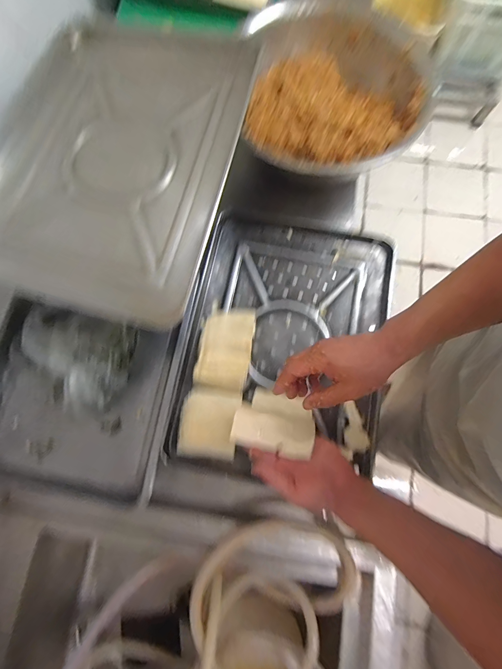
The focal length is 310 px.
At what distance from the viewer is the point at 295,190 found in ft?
2.411

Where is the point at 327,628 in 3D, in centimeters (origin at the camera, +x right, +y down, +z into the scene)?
(13.5, 52.1, 54.4)

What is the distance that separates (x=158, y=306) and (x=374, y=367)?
1.079 feet

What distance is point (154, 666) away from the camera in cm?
72.0

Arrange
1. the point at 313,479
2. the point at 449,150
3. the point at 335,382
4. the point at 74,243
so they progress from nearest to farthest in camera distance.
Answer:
the point at 335,382, the point at 313,479, the point at 74,243, the point at 449,150

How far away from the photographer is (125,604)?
761 millimetres

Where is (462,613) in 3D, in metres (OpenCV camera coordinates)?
(0.233, 0.307, 0.339)

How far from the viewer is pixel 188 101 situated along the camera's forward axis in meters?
0.580

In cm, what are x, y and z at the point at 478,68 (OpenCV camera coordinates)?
(113.8, -133.1, 154.0)

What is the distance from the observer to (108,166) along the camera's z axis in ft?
1.752

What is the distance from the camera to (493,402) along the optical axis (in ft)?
1.250

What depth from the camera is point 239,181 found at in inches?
27.99

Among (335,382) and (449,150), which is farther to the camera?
(449,150)

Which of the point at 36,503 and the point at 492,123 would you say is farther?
the point at 492,123

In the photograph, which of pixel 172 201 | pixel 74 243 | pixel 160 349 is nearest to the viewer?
pixel 74 243

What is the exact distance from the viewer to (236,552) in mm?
574

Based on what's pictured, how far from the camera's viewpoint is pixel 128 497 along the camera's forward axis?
56.1 cm

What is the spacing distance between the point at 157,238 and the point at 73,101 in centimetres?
35.7

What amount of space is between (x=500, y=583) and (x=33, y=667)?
0.831 meters

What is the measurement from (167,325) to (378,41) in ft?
2.955

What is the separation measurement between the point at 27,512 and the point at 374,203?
1.783 metres

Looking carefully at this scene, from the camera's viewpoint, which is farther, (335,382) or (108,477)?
(108,477)

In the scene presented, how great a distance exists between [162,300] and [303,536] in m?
0.501
